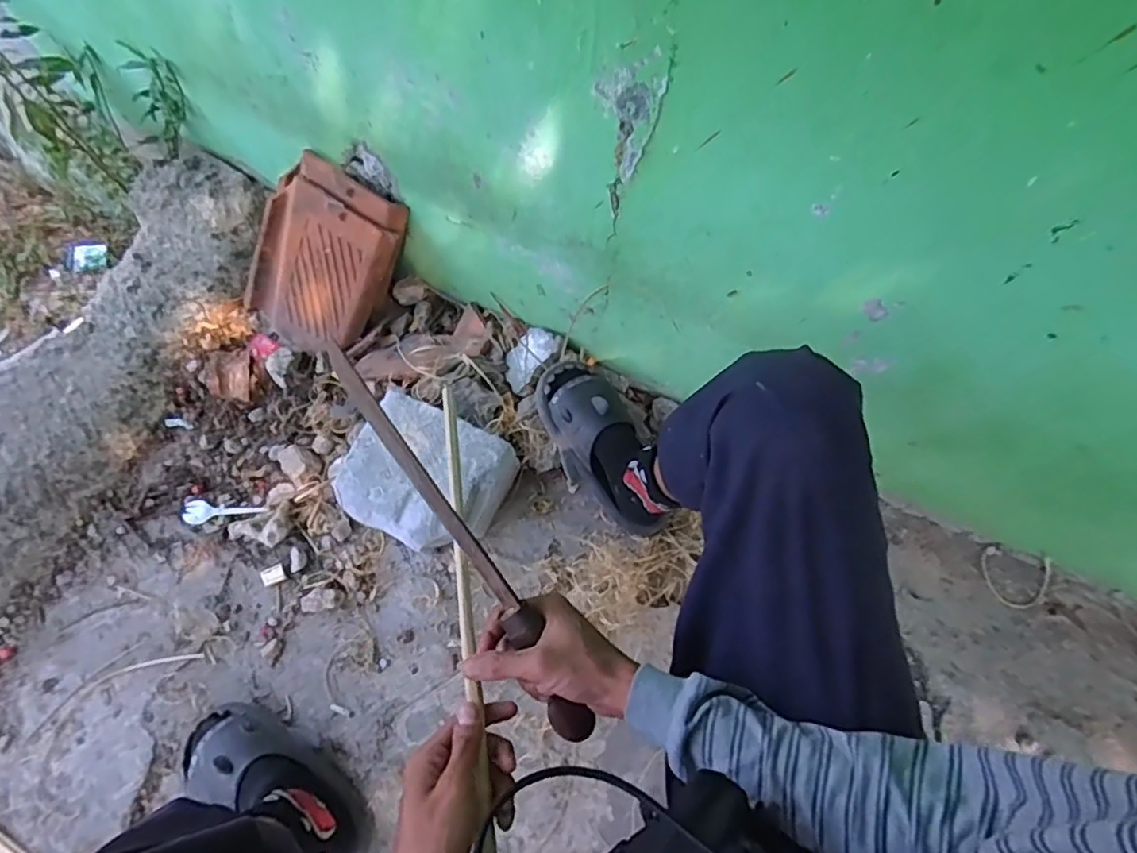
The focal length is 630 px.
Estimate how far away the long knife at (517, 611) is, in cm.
53.6
